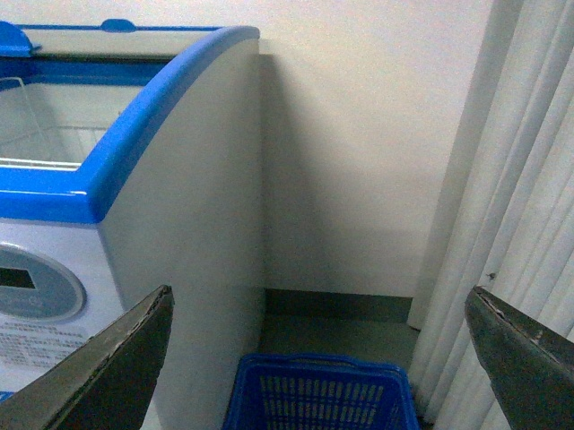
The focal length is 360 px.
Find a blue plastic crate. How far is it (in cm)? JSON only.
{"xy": [301, 391], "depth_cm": 71.7}
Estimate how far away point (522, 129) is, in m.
0.479
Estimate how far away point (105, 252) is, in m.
0.239
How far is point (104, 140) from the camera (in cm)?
26.1
